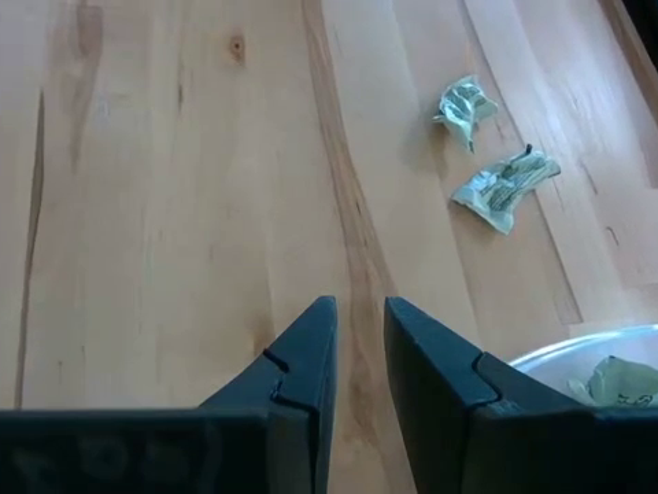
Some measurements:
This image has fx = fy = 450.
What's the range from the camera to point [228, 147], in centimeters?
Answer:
Roughly 20 centimeters from the viewpoint.
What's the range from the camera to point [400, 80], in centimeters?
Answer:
Roughly 23 centimeters from the viewpoint.
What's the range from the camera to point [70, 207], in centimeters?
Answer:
Roughly 17 centimeters from the viewpoint.
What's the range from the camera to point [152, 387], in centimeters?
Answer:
Roughly 15 centimeters from the viewpoint.
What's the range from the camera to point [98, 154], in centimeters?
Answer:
Roughly 18 centimeters from the viewpoint.
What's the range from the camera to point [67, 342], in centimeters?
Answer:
Roughly 15 centimeters from the viewpoint.
